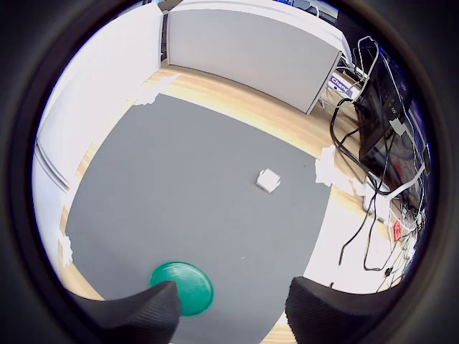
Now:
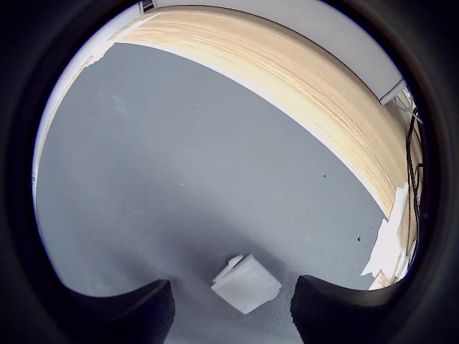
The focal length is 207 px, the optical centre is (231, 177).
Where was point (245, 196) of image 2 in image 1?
[258, 156]
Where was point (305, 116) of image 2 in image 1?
[270, 131]
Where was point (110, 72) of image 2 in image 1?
[176, 115]
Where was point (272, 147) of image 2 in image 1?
[262, 142]
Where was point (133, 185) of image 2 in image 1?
[219, 159]
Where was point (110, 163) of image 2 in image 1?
[204, 153]
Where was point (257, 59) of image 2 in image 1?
[248, 113]
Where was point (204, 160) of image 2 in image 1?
[243, 148]
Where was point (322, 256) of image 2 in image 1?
[290, 172]
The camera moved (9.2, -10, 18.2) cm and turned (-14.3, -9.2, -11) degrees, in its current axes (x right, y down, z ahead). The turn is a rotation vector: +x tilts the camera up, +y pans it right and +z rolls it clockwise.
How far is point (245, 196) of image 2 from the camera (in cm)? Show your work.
Same point in image 1: (258, 156)
Lens distortion: small
Corrected for the turn = (258, 156) rotated by (14.3, 9.2, 11) degrees = (305, 109)
Shift in y = 109 - 196 = -87 px
Pixels from centre = 109 - 177 = -68 px
Depth = (focal length * move down - pixels from centre * move ahead) / shift = (207 * (-10) - (-68) * 18.2) / (-87) = (-2070 - (-1237.6)) / (-87) = -832.4 / (-87) = 9.6 cm
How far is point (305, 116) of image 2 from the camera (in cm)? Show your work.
Same point in image 1: (270, 131)
Lens distortion: too large to triangulate
Estimated depth ~ 10.2 cm
